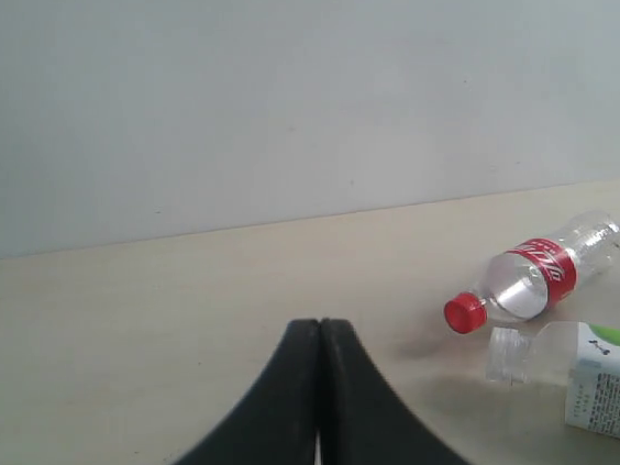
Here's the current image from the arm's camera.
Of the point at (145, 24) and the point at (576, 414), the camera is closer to the point at (576, 414).
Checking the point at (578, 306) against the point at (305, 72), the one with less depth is the point at (578, 306).
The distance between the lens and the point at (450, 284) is 558 millimetres.
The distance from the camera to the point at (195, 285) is 582 millimetres.
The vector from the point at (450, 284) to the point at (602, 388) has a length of 220 millimetres.
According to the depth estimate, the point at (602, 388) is 347 millimetres from the camera.
